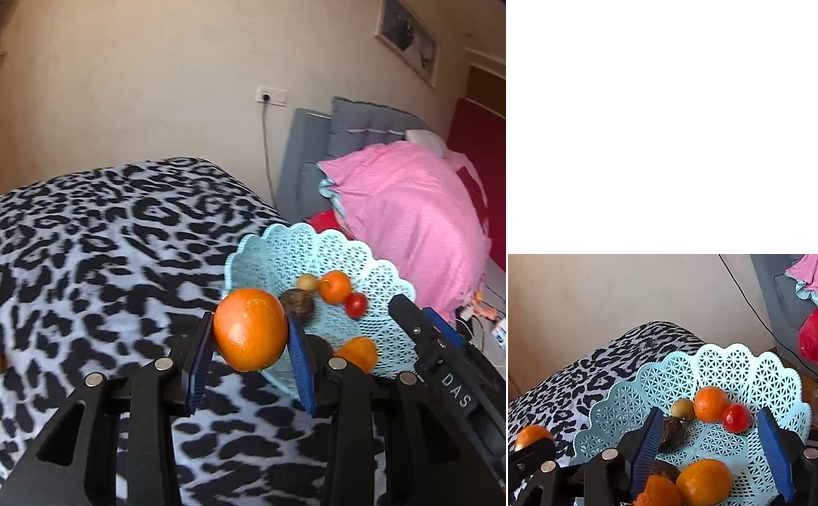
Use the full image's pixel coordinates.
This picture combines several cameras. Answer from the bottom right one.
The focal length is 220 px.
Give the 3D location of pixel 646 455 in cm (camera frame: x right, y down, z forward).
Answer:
(-0.8, 3.4, 9.5)

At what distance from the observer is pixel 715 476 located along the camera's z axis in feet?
0.467

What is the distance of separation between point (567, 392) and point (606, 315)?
792mm

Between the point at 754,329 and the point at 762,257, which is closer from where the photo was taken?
the point at 762,257

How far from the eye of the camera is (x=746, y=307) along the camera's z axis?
1.209 meters

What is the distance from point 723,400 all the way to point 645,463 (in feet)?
0.437

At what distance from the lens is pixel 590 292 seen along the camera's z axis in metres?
1.094

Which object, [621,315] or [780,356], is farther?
[780,356]

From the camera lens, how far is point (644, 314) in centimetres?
117.7

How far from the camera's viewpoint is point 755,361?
205mm

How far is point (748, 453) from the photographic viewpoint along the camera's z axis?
0.179 meters

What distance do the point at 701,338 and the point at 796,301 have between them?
594 millimetres

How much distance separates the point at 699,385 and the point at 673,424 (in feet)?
0.213

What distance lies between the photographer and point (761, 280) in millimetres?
1109

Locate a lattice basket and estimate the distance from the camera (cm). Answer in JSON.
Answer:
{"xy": [746, 370], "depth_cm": 21.7}

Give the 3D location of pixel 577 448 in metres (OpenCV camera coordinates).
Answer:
(-0.088, 0.069, 0.201)

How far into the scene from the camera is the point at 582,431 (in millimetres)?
220

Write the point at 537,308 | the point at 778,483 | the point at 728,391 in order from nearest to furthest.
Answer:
the point at 778,483
the point at 728,391
the point at 537,308
